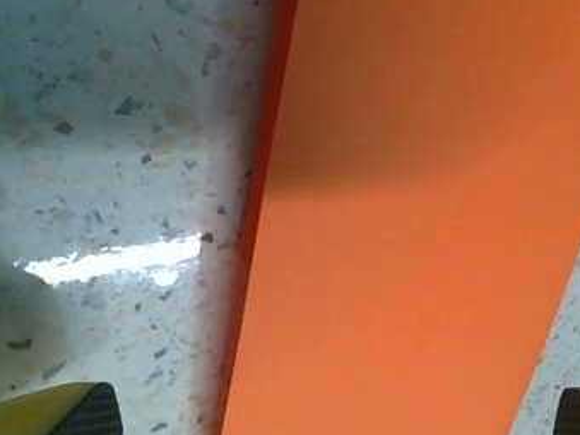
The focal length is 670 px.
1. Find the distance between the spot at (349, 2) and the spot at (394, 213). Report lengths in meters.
0.043 meters
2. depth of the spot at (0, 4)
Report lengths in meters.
0.078 meters
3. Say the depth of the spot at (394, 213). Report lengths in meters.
0.125 meters
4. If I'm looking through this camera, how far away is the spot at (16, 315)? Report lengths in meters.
0.096 meters
